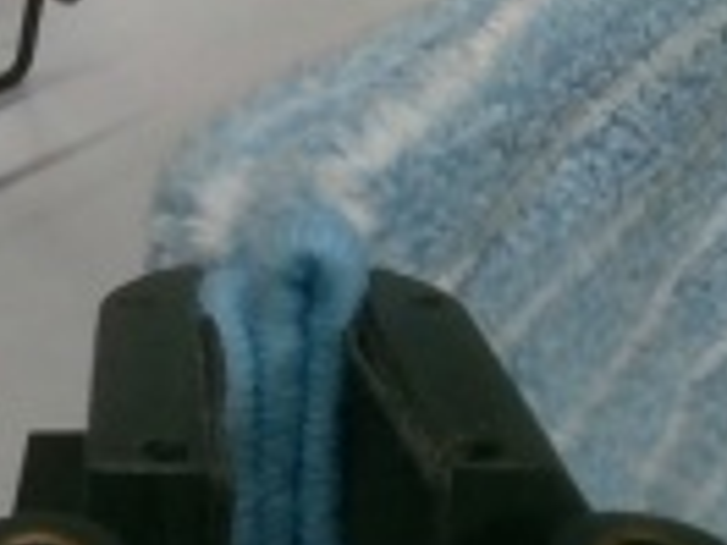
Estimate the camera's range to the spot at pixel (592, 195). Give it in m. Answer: 0.150
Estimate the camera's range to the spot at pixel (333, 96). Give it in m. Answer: 0.124
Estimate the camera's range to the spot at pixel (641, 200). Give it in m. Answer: 0.158
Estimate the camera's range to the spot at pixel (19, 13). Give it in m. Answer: 0.308
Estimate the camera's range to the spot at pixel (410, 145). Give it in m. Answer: 0.122
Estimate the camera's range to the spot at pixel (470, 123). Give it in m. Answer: 0.133
